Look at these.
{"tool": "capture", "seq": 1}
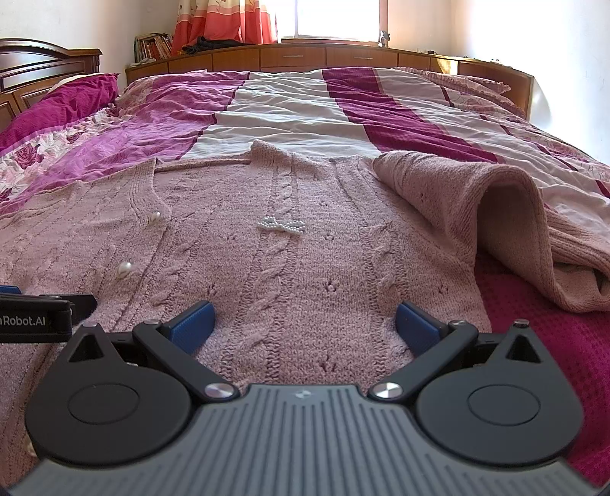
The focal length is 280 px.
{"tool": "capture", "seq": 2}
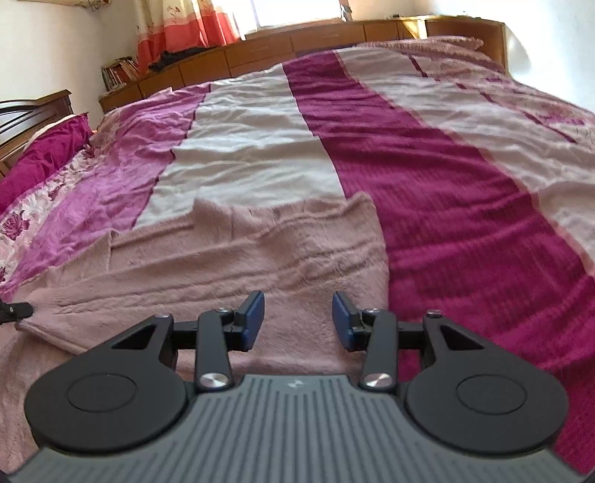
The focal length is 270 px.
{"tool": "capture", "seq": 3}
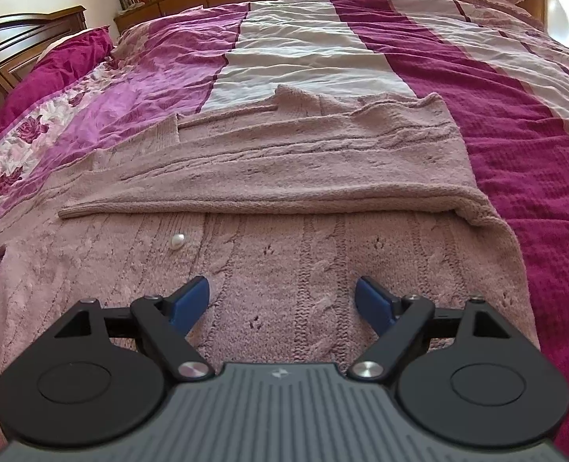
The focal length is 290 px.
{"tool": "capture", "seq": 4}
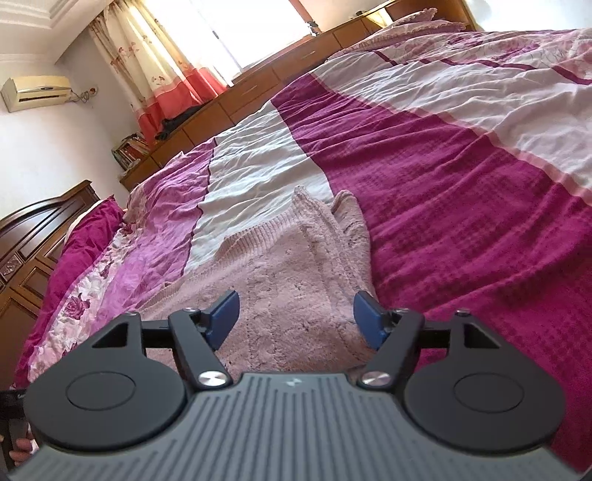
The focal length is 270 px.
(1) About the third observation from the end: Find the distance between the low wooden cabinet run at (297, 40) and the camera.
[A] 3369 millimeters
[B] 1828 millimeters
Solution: [B] 1828 millimeters
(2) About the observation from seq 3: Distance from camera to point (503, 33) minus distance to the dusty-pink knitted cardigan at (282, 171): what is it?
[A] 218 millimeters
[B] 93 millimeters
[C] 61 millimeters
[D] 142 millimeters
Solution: [A] 218 millimeters
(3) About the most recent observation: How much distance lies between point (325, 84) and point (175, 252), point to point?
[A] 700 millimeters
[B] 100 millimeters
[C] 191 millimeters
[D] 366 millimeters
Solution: [A] 700 millimeters
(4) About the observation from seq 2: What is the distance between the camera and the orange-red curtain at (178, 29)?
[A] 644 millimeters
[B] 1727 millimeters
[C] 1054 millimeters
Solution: [B] 1727 millimeters
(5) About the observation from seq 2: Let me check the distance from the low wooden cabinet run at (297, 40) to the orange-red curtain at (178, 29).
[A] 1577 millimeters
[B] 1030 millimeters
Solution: [B] 1030 millimeters
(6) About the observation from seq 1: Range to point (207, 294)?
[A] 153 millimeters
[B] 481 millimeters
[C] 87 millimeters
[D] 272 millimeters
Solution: [A] 153 millimeters
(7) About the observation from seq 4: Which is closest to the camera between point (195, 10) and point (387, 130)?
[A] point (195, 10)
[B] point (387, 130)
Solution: [B] point (387, 130)
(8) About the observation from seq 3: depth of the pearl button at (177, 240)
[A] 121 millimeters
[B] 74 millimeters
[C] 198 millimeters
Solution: [C] 198 millimeters
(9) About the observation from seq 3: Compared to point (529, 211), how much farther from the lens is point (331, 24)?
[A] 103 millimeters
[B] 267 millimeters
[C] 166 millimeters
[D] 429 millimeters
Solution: [D] 429 millimeters
